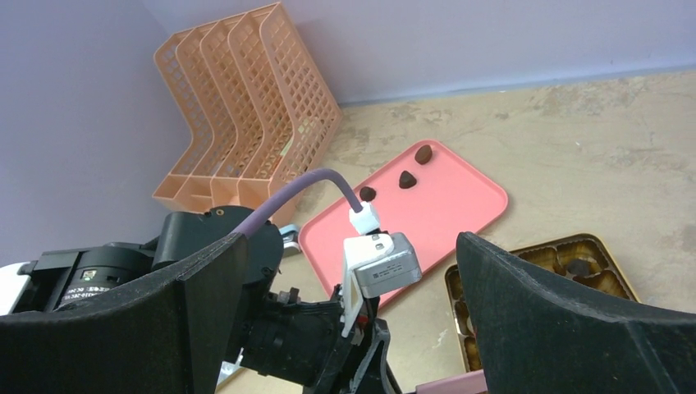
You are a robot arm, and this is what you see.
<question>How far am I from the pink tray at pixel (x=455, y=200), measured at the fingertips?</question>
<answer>The straight-line distance between the gripper tips and the pink tray at pixel (x=455, y=200) is 443 mm.</answer>
